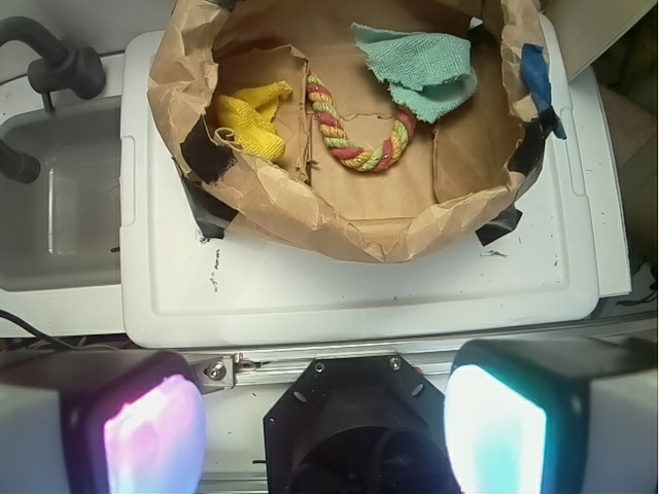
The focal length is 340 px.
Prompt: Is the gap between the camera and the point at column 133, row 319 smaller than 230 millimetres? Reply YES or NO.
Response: NO

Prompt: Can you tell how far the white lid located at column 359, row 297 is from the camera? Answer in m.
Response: Depth: 0.282 metres.

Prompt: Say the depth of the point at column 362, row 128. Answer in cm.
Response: Approximately 29.3 centimetres.

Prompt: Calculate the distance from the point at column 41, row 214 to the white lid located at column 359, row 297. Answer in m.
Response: Estimated: 0.380 metres.

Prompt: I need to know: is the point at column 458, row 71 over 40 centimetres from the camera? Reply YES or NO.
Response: NO

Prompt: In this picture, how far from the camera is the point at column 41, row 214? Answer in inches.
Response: It's roughly 14.9 inches from the lens.

